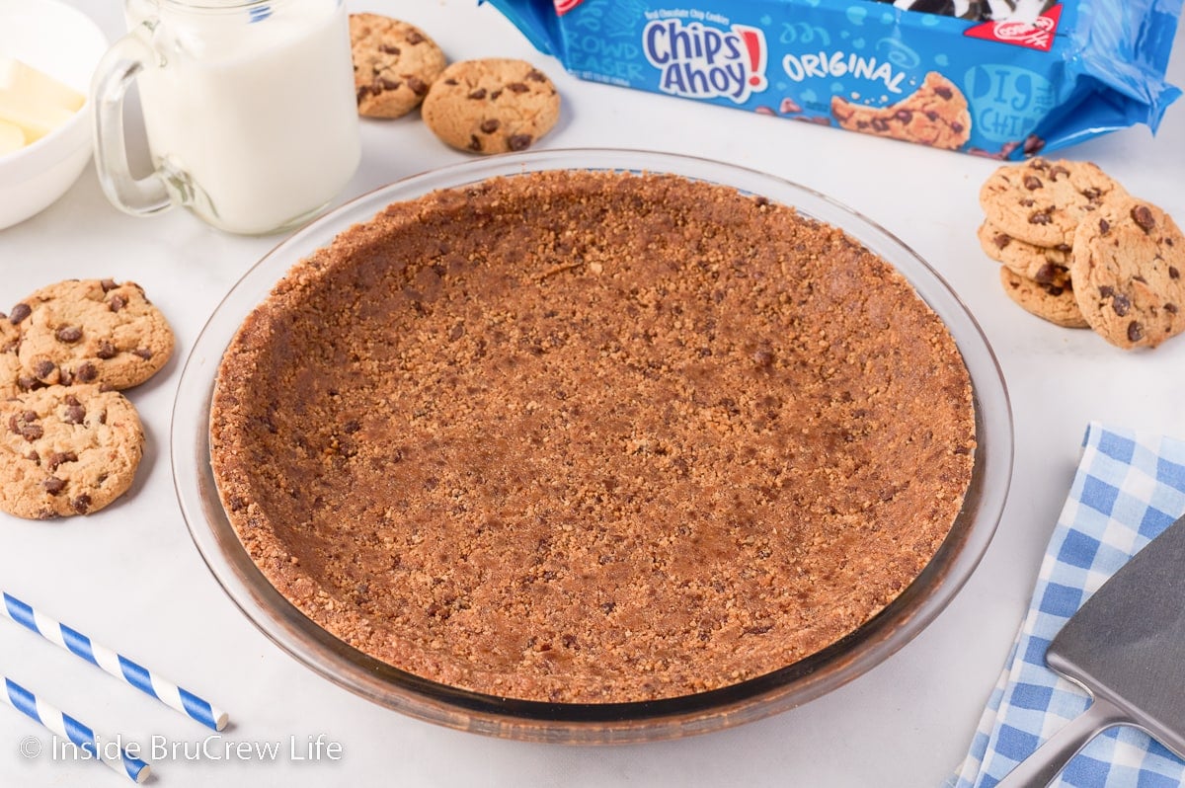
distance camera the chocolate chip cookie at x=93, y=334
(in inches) 23.9 in
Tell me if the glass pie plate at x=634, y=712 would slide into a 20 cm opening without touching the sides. No
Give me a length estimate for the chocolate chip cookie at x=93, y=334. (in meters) 0.051 m
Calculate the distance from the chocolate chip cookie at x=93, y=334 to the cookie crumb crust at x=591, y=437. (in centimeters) 17.7 cm
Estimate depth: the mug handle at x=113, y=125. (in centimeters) 60.9 cm
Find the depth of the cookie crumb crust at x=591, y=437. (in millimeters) 577 mm
